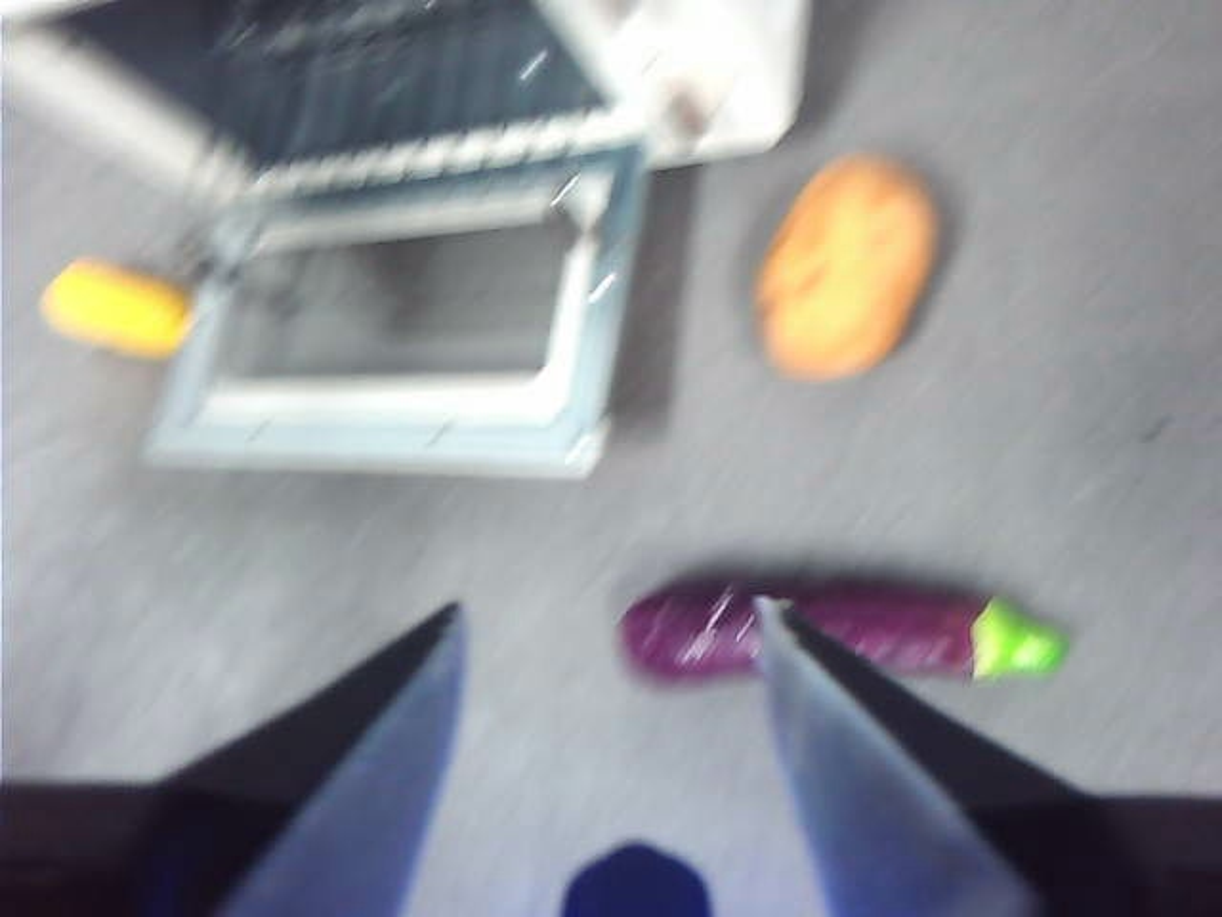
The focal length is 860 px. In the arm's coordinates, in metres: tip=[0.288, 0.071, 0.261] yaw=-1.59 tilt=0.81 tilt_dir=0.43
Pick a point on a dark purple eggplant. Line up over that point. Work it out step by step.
Dark purple eggplant: at (892, 627)
Going straight down, the gripper lands at: (874, 712)
Error right in the image ≈ 0.014 m
Error up in the image ≈ 0.029 m
Image right, in the arm's axes = (cos(yaw), sin(yaw)) = (cos(-1.59), sin(-1.59)) = (-0.019, -1.000)
Image up, in the arm's axes = (-sin(yaw), cos(yaw)) = (1.000, -0.019)
Move = error right · image right + error up · image up = 0.014 · (-0.019, -1.000) + 0.029 · (1.000, -0.019) = (0.029, -0.015) m
Goal = tip + move = (0.288, 0.071) + (0.029, -0.015) = (0.317, 0.056) m
Distance to move = √(0.029² + (-0.015)²) = 0.033 m
Lined up before moving (within 0.02 m)? 0.033 ≥ 0.02, so no
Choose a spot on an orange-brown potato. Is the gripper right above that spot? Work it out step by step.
Orange-brown potato: at (844, 264)
Going straight down, the gripper lands at: (874, 712)
Error right in the image ≈ 0.013 m (measured in the arm's xy plane; from this camera angle, the point appears left of the landing spot)
Error up in the image ≈ 0.168 m
Image right, in the arm's axes = (cos(yaw), sin(yaw)) = (cos(-1.59), sin(-1.59)) = (-0.019, -1.000)
Image up, in the arm's axes = (-sin(yaw), cos(yaw)) = (1.000, -0.019)
Move = error right · image right + error up · image up = 0.013 · (-0.019, -1.000) + 0.168 · (1.000, -0.019) = (0.168, -0.016) m
Goal = tip + move = (0.288, 0.071) + (0.168, -0.016) = (0.456, 0.055) m
Distance to move = √(0.168² + (-0.016)²) = 0.169 m
Lined up (within 0.02 m)? 0.169 ≥ 0.02, so no
